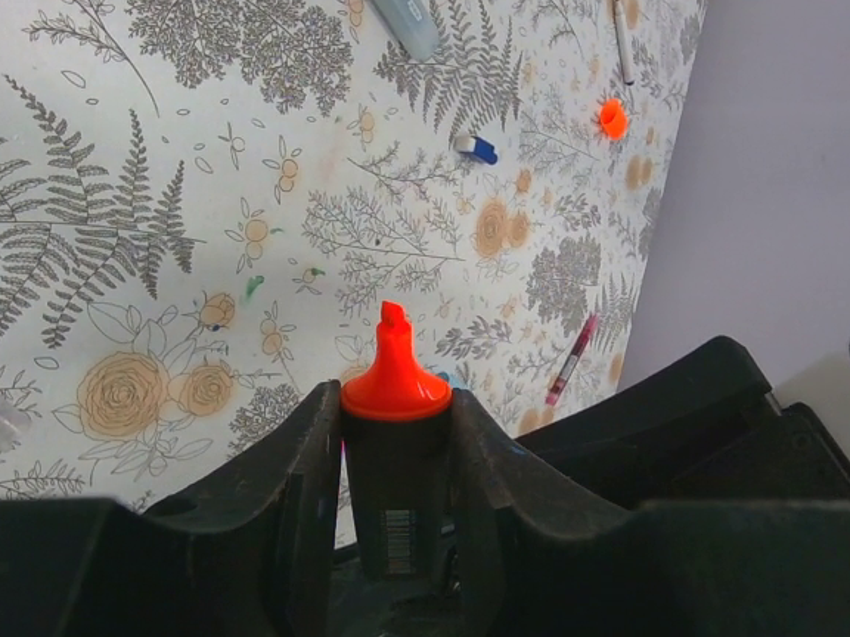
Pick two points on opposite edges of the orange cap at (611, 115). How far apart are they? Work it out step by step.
Actual span ≈ 3.6 cm
Edge pixels: (606, 102), (621, 137)
Apparent span = sqrt((621 - 606)^2 + (137 - 102)^2) = 38 px
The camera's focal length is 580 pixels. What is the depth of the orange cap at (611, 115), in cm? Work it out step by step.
Depth = focal length * actual span / apparent span = 580 * 3.6 / 38 = 54.9 cm
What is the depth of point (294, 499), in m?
0.078
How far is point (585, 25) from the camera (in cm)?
48.4
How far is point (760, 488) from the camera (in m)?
0.169
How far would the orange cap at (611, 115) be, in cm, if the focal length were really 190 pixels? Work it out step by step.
Depth = focal length * actual span / apparent span = 190 * 3.6 / 38 = 18.0 cm
